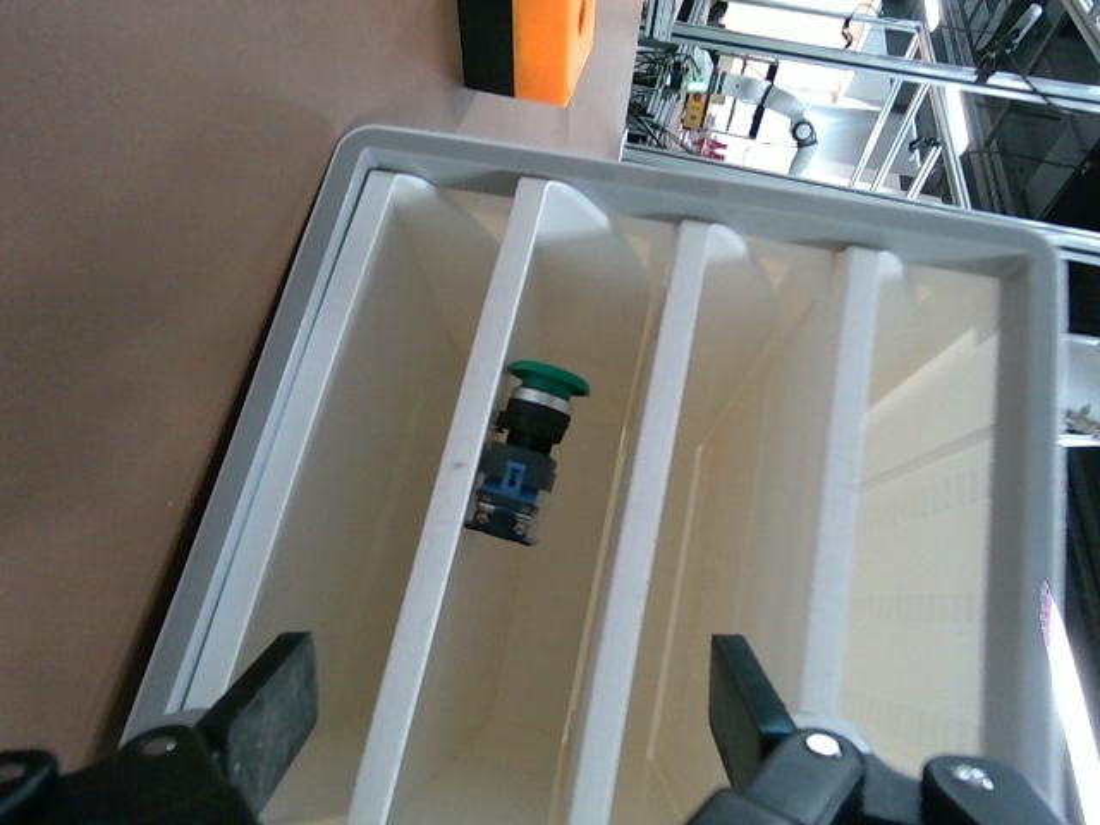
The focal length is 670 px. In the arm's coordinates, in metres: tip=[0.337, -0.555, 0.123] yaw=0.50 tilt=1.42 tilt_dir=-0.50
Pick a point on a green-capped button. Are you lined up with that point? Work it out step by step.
Green-capped button: pixel (526, 449)
Going straight down, the gripper lands at: (54, 543)
Offset right in the picture ≈ 0.098 m
Offset up in the picture ≈ -0.085 m, ignoring height (the point only appears above the landing spot because of the viewpoint)
Picture right, in the arm's axes = (cos(yaw), sin(yaw)) = (cos(0.50), sin(0.50)) = (0.878, 0.479)
Picture up, in the arm's axes = (-sin(yaw), cos(yaw)) = (-0.479, 0.878)
Move = offset right × picture right + offset up × picture up = 0.098 × (0.878, 0.479) + (-0.085) × (-0.479, 0.878) = (0.127, -0.028) m
New position = tip + move = (0.337, -0.555) + (0.127, -0.028) = (0.464, -0.583) m
Length of the move = √(0.127² + (-0.028)²) = 0.130 m
Lined up (within 0.02 m)? 0.130 ≥ 0.02, so no
